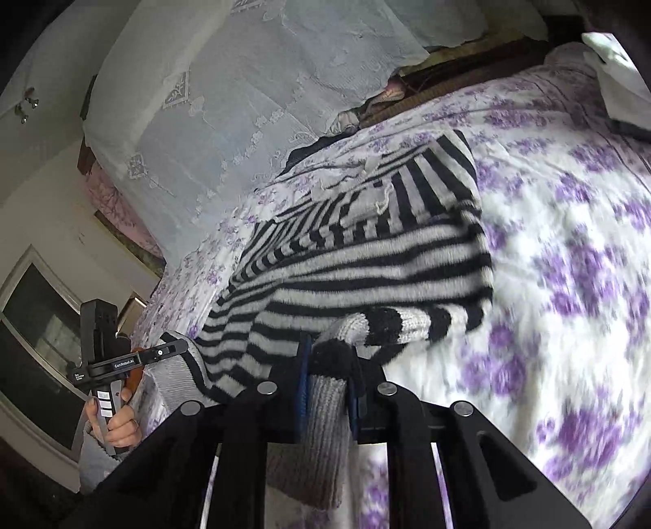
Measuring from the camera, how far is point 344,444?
3.58 inches

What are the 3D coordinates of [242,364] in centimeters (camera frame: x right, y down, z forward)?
(-8.3, 8.5, 22.3)

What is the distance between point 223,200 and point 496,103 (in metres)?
0.98

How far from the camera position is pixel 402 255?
208 mm

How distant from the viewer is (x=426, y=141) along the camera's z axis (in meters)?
0.32

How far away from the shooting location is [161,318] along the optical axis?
679 millimetres

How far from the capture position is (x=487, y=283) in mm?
132

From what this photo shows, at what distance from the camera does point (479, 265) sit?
0.14 meters

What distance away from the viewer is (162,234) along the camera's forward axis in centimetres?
106.9

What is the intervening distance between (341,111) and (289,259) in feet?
1.85

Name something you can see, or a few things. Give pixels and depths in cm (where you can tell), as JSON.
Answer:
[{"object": "white lace cloth", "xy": [265, 101]}, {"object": "dark glass-fronted cabinet", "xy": [32, 346]}, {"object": "black-and-white striped sweater", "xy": [366, 265], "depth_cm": 23.0}]

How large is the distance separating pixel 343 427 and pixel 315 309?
0.471 ft

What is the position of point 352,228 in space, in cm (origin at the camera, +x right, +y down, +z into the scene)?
(2.8, -5.5, 28.0)

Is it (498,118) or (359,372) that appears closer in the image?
(359,372)

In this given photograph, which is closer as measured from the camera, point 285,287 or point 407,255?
point 407,255

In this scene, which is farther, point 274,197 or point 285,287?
point 274,197

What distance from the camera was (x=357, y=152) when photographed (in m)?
0.46

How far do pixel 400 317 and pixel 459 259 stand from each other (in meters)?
0.08
